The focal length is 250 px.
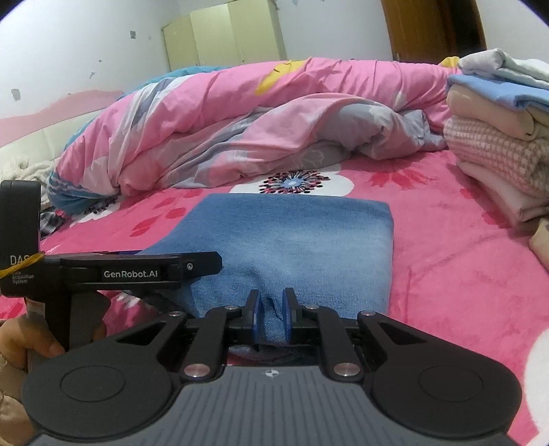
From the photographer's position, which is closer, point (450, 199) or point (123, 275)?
point (123, 275)

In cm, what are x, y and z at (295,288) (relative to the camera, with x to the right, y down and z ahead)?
(1.5, 3.6, 16.7)

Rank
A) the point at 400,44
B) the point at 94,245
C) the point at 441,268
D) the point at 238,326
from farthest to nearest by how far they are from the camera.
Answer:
the point at 400,44 → the point at 94,245 → the point at 441,268 → the point at 238,326

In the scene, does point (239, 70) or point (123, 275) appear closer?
point (123, 275)

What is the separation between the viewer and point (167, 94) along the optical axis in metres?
0.507

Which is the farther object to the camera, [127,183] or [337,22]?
[337,22]

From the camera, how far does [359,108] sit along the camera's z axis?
421 mm

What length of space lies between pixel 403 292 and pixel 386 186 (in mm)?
267

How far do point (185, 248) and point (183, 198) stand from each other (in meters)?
0.344

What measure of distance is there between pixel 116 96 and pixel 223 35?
3.355ft

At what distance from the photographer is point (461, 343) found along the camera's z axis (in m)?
0.136

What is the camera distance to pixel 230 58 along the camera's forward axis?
5.753ft

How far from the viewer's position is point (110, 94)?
1294mm

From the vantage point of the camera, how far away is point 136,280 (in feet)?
0.457

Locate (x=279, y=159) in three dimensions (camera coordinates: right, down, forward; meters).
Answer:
(0.014, -0.157, 0.527)

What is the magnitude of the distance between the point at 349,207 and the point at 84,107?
1.661m

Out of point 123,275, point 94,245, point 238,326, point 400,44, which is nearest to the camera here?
point 238,326

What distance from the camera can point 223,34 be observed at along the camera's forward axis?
5.380ft

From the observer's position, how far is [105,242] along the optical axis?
424 mm

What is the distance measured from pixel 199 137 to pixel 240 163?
13.8cm

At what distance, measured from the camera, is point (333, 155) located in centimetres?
53.2

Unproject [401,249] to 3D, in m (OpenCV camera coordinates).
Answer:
(0.137, 0.017, 0.249)

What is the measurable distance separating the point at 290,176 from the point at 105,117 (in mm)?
498
